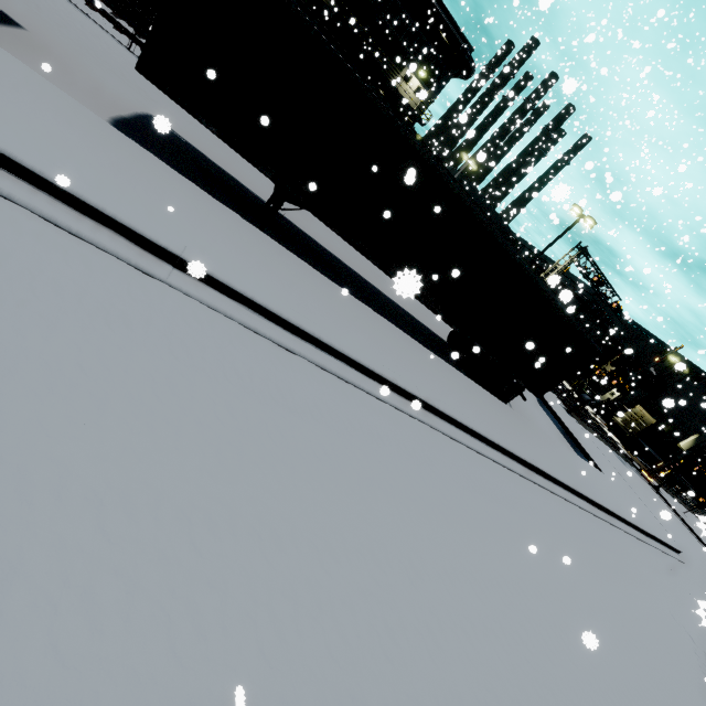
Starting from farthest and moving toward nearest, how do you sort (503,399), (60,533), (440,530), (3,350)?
(503,399) → (440,530) → (3,350) → (60,533)

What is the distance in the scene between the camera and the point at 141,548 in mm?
2463

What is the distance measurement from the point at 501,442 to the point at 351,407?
5.14 meters

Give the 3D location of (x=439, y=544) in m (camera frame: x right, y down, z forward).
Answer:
(1.18, 2.62, 4.82)

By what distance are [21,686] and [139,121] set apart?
10.3 meters

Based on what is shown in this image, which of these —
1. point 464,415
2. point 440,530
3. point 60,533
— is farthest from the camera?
point 464,415

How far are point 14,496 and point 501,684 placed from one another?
4933 mm

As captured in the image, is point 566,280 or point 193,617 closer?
point 193,617

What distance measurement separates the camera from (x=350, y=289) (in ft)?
35.2

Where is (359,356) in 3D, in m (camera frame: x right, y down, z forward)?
(0.11, 0.07, 6.48)

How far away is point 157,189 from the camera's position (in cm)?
564

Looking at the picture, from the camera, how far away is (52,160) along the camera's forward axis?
14.1 ft

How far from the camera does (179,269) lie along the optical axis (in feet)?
16.1

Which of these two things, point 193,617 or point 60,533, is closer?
point 60,533

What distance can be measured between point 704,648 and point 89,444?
15.8 metres

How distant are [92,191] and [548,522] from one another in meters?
10.6

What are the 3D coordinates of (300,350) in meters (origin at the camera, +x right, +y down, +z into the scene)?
(-0.84, -0.04, 5.65)

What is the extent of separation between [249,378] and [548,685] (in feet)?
17.6

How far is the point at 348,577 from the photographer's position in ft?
11.3

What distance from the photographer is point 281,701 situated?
243 centimetres

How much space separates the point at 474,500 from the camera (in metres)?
6.44

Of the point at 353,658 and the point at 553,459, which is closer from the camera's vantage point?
the point at 353,658

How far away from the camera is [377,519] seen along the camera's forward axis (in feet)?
14.2
